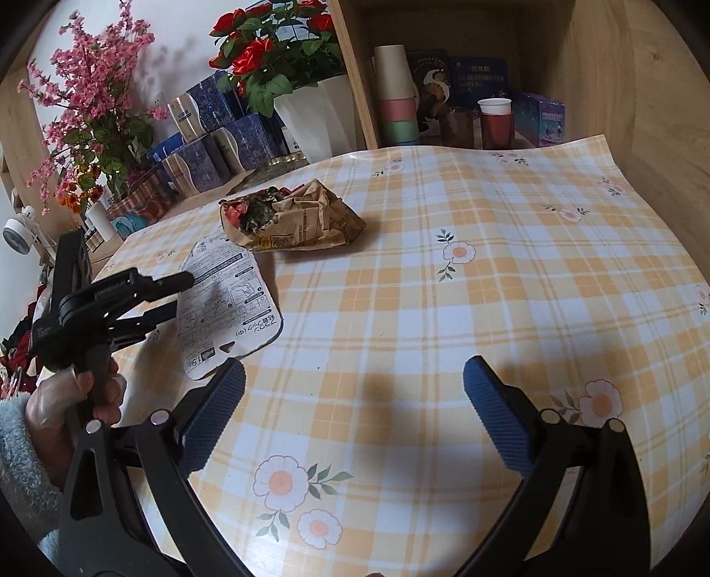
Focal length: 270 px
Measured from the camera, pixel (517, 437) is 6 cm away.
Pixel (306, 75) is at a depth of 35 cm.
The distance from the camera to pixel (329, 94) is 39 cm.
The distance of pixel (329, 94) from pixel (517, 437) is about 51 cm.
